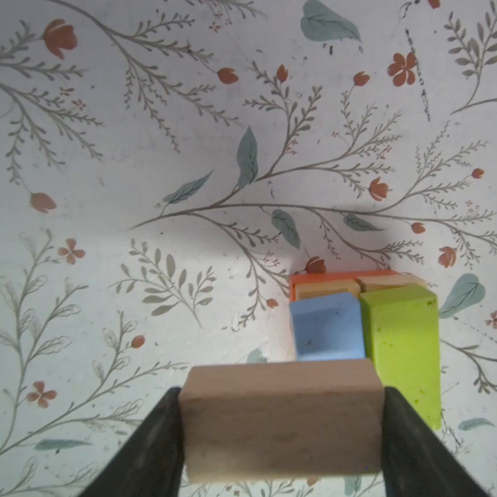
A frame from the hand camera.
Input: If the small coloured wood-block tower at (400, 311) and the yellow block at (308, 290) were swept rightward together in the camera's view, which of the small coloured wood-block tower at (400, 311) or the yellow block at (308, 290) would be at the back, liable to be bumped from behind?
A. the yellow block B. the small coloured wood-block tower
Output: A
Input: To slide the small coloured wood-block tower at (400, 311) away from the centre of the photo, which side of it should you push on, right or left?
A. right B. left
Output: B
